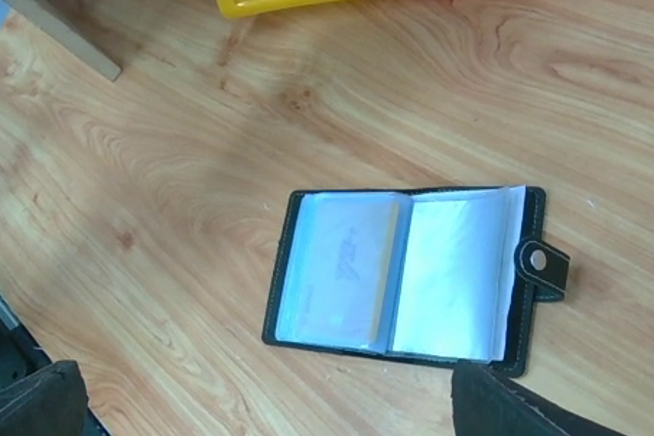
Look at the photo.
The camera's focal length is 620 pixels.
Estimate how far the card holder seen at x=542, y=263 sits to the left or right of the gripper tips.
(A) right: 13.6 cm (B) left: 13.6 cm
(A) right: 13.6 cm

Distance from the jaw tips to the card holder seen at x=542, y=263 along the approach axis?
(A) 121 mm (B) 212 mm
(A) 121 mm

